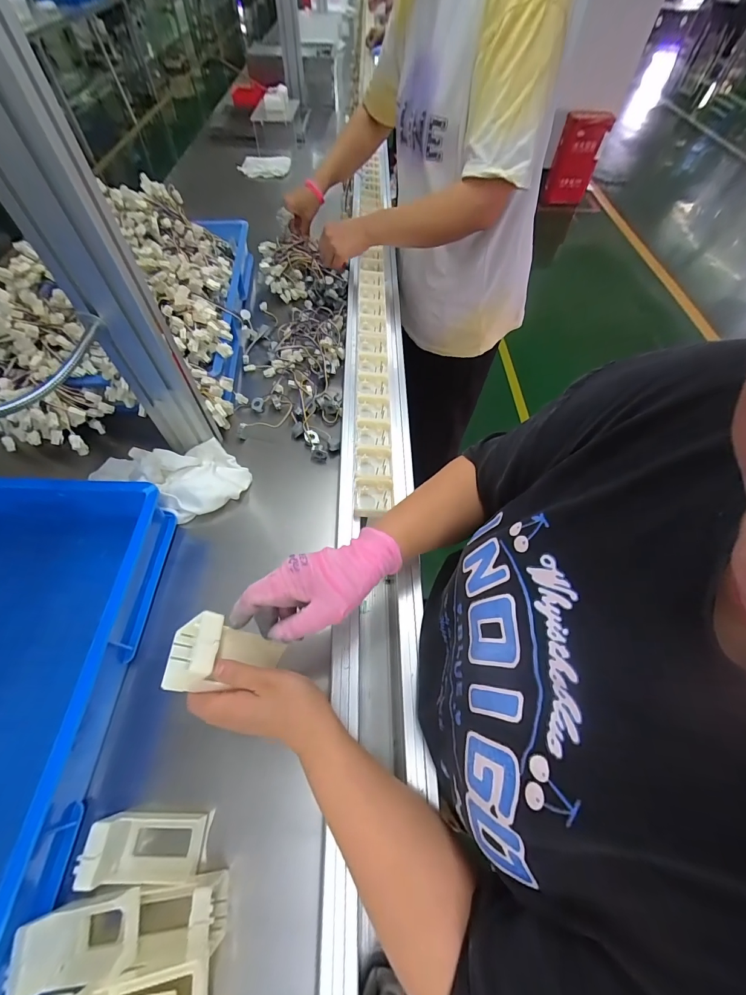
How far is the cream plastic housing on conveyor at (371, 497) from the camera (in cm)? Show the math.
Edges: (373, 477), (373, 516)
True span ≈ 5.2 cm
Span in the image = 516 − 477 = 39 px
Focal length ≈ 370 px
Distance from the camera = focal length × true span ÷ span in the image = 370 × 5.2 ÷ 39 = 49.3 cm
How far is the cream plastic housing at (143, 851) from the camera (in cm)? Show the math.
Edges: (79, 855), (207, 844)
True span ≈ 13.9 cm
Span in the image = √((207 − 79)² + (855 − 844)²) = 128 px
Distance from the camera = focal length × true span ÷ span in the image = 370 × 13.9 ÷ 128 = 40.2 cm
